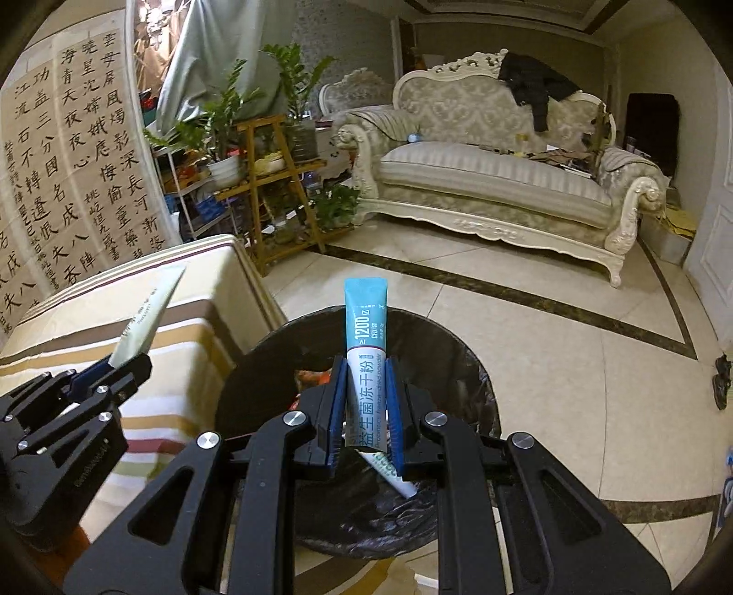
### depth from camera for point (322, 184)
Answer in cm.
I'd estimate 223.8 centimeters.

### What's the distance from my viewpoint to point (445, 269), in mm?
I'd say 1304 millimeters.

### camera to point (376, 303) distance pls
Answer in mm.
I'd estimate 138 millimeters.

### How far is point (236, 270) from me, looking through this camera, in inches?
About 13.6 inches from the camera.

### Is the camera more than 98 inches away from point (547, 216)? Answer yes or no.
No

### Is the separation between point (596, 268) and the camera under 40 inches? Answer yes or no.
No

